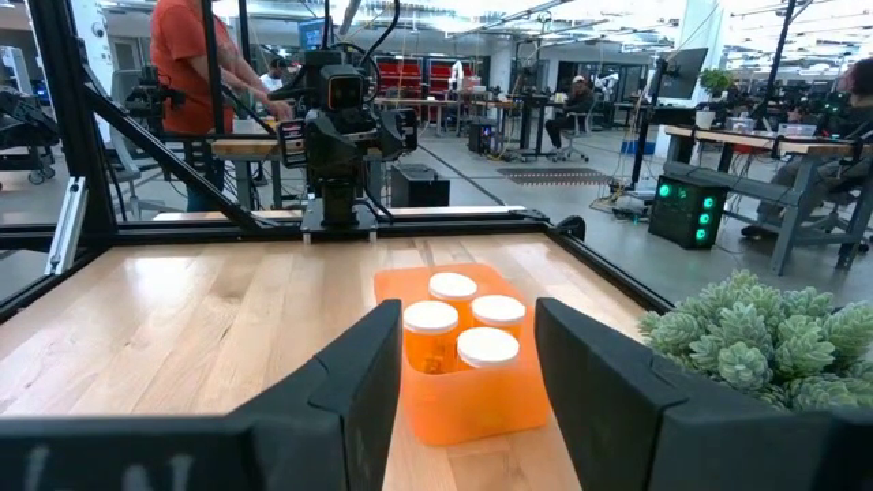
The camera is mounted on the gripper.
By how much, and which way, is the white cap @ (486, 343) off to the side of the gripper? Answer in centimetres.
2.8cm to the right
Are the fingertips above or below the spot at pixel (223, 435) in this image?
above
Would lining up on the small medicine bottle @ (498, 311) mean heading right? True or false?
true
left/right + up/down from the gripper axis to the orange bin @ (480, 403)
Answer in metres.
0.021m to the right, 0.160m down
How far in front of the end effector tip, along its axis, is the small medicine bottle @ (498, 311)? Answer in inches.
9.6in
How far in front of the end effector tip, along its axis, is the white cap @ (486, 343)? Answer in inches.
7.6in
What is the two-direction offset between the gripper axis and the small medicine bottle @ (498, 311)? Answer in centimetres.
4.4cm to the right, 13.3cm down
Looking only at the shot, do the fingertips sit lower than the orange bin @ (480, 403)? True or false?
false
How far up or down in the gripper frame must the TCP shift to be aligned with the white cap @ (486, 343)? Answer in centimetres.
13.1cm down
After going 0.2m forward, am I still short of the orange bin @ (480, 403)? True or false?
false
